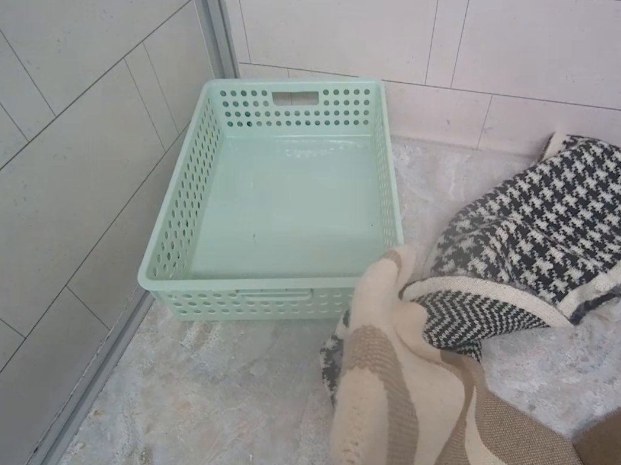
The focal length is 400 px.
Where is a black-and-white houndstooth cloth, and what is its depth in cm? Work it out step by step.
Pixel: (566, 219)
Edge pixels: (511, 178), (593, 307)
Apparent size = √((593 − 511)² + (307 − 178)²) = 153 px
Real size ≈ 17.2 cm
Depth = focal length × real size ÷ apparent size = 400 × 17.2 ÷ 153 = 45.0 cm
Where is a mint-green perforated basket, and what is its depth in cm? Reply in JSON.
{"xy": [168, 207], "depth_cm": 41.4}
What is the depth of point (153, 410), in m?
0.371
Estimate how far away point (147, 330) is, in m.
0.417
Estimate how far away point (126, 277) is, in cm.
48.0
